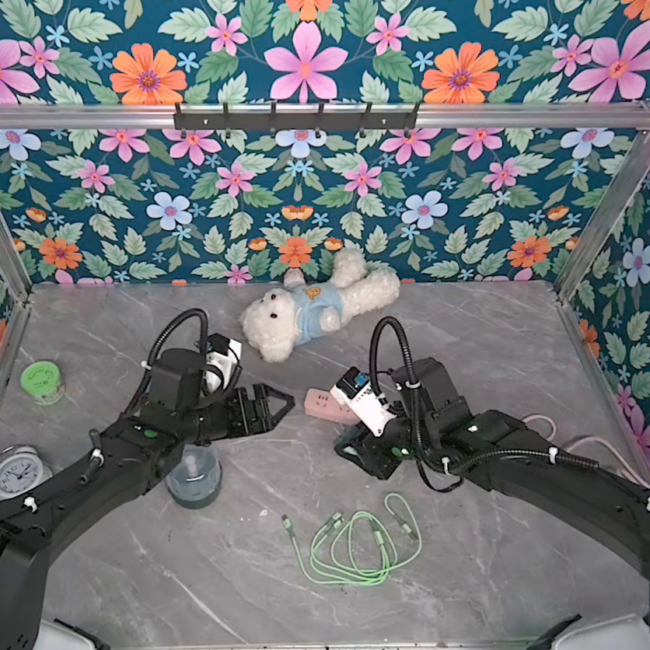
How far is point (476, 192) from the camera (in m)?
1.093
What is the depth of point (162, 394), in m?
0.675
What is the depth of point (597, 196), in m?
1.093
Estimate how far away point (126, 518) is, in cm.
91.0
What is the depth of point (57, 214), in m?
1.120
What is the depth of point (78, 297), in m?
1.239
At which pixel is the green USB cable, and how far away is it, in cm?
(357, 549), 87.7 cm
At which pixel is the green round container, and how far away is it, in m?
(41, 379), 1.020 m
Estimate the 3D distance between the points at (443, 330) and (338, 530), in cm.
48.2
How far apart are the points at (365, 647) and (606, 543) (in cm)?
43.0
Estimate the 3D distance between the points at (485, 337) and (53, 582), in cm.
89.7
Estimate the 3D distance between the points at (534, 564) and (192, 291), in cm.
80.5
